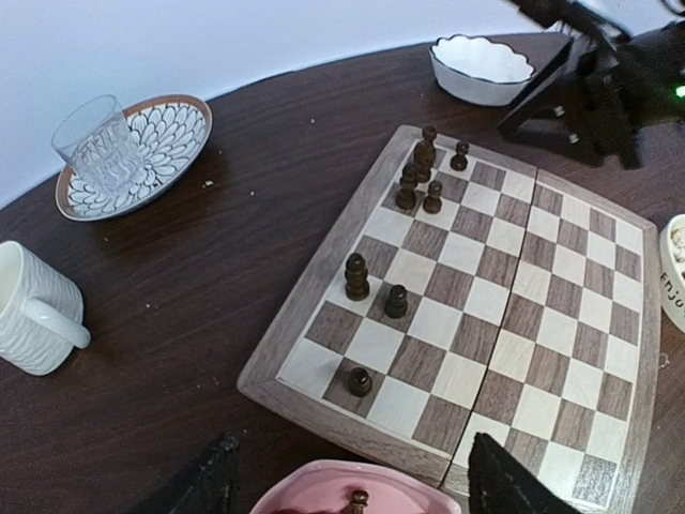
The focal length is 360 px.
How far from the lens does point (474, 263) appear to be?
0.257m

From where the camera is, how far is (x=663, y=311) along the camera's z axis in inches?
9.86

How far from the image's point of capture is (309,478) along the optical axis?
0.172m

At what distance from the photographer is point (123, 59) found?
0.350 m

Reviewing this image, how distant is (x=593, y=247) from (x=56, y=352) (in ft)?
1.547

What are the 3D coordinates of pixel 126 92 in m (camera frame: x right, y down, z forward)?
(-0.309, -0.238, 0.386)

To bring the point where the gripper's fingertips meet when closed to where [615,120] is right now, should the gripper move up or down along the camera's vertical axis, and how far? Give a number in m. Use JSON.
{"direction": "up", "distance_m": 0.133}

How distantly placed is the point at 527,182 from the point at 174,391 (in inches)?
13.60

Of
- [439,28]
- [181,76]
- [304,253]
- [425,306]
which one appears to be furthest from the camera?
[439,28]

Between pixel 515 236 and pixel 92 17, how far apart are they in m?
0.527

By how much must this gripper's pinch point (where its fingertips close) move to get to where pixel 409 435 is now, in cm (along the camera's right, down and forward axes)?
(3.3, 4.7, 10.5)

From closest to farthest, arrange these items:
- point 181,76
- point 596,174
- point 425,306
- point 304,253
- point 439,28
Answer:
point 425,306 → point 304,253 → point 596,174 → point 181,76 → point 439,28

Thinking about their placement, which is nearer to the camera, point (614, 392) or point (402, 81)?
point (614, 392)

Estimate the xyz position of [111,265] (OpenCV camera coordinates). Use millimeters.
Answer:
(-236, -2, 300)

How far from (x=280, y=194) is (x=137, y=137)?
0.237 m

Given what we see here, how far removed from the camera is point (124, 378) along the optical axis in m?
0.243

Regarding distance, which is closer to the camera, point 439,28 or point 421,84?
point 421,84

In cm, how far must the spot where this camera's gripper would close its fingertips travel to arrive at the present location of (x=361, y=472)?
10.7

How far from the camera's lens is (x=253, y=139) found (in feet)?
1.247

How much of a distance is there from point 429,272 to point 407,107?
244 mm

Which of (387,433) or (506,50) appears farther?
(506,50)

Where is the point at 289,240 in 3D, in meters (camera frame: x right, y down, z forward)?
(-0.054, -0.023, 0.304)

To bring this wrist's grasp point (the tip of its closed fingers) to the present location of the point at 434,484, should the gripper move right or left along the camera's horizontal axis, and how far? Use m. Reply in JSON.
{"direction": "right", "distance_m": 0.046}

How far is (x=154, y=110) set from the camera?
1.282 ft

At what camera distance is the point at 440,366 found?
21.9 centimetres

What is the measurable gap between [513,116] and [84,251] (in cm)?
41.7

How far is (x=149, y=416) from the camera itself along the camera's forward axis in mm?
228
